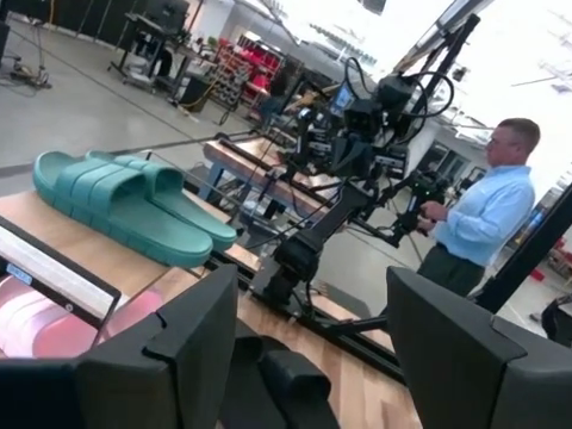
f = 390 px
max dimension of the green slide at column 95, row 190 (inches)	10
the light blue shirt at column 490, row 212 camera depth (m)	1.70
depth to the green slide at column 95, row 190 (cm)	47
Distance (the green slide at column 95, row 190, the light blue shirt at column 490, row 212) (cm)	169
